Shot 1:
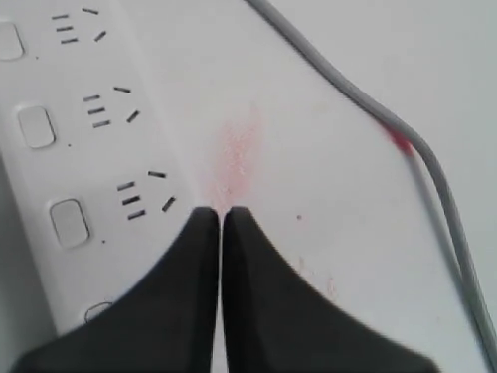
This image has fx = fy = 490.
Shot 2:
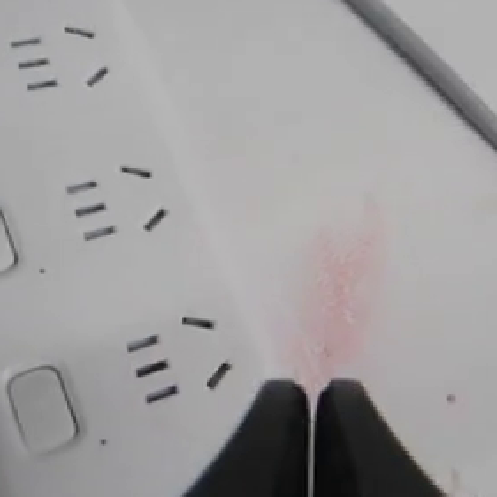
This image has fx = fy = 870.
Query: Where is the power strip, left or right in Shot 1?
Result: left
